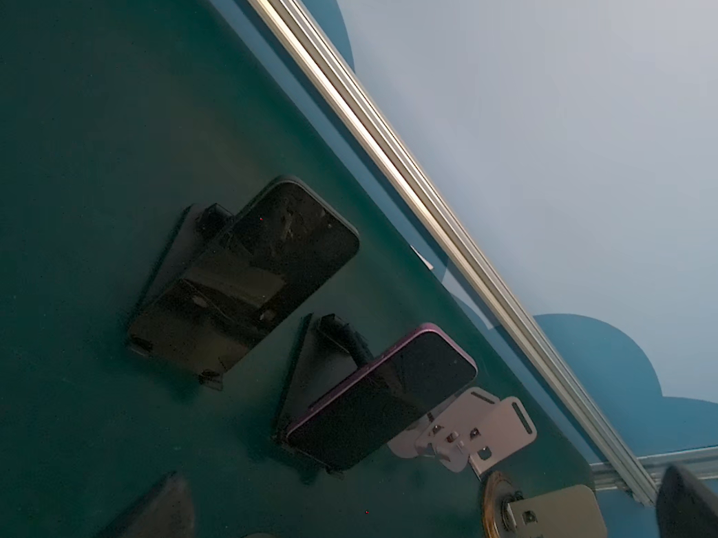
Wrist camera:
The estimated length of the purple-edged phone at pixel (423, 369) is 0.143 m.
The purple-edged phone at pixel (423, 369) and the dark phone stand at pixel (203, 220) are 0.206 m apart.
Along the camera's viewing axis, the dark phone stand at pixel (203, 220) is 0.369 m out.
